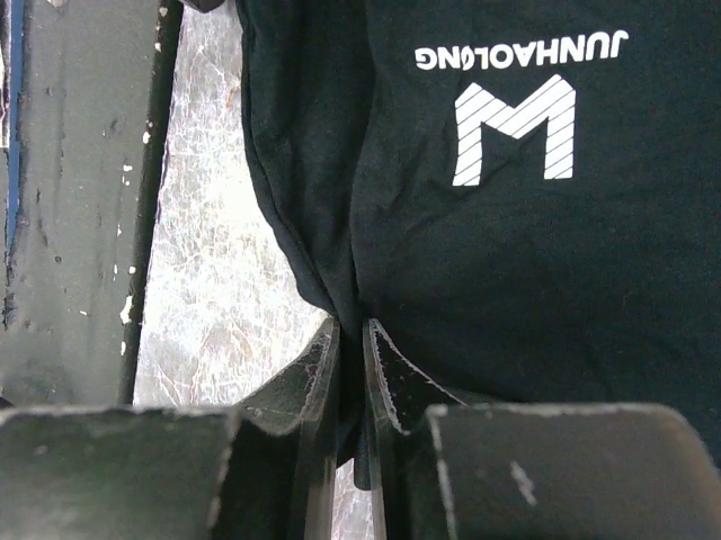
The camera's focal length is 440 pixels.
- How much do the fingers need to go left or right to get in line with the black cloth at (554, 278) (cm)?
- 6.1 centimeters to the right
